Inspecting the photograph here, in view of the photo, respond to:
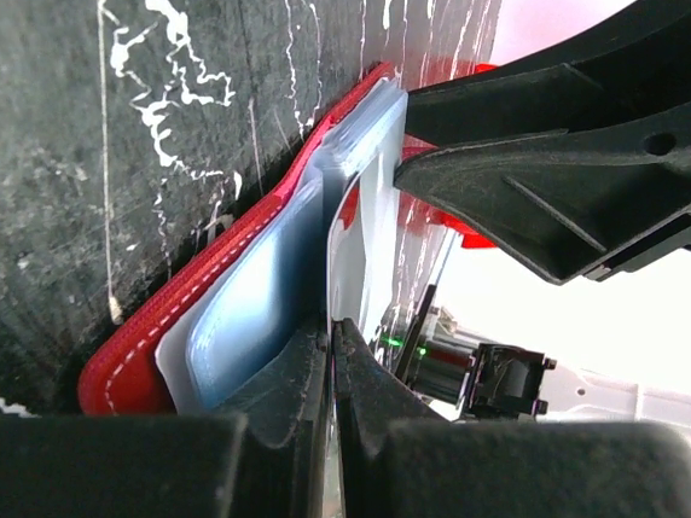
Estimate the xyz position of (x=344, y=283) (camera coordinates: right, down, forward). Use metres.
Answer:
(0.000, 0.007, 0.159)

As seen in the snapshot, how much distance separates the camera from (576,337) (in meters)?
0.88

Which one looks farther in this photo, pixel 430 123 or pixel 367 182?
pixel 430 123

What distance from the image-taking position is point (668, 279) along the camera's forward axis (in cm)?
74.0

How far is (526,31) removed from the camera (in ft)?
1.91

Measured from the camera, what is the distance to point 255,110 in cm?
11.0

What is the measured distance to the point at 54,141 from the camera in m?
0.06

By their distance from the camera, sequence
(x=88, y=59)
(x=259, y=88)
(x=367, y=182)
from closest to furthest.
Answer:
(x=88, y=59)
(x=259, y=88)
(x=367, y=182)

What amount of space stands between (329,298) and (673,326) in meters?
0.83

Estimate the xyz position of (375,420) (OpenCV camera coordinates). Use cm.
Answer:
(0.4, 2.3, 7.5)

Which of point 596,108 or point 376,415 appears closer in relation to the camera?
point 376,415

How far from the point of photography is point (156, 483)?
3.1 centimetres

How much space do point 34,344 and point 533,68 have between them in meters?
0.18

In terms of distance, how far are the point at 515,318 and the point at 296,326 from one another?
2.727 feet

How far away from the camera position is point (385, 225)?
197 millimetres

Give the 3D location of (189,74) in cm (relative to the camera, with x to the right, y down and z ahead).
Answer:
(-2.6, -3.0, 8.5)

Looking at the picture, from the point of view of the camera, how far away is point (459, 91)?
0.19 m

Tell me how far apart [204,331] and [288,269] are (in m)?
0.03

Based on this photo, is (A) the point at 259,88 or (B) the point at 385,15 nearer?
(A) the point at 259,88

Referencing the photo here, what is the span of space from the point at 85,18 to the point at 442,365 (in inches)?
21.19

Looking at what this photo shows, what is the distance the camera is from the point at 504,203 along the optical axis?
189 mm

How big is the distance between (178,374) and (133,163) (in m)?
0.04

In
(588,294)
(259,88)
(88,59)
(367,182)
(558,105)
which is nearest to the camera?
(88,59)
